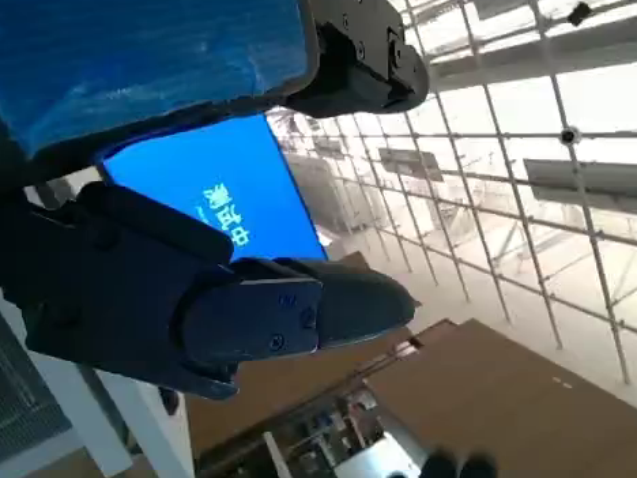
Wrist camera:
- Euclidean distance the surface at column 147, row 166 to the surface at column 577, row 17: 243.9 cm
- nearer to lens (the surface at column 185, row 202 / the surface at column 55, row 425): the surface at column 185, row 202
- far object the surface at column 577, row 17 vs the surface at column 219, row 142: the surface at column 577, row 17
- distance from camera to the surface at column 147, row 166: 97.8 cm
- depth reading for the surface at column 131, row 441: 104.3 cm
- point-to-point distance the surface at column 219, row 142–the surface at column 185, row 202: 13.2 cm
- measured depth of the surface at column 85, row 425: 99.5 cm
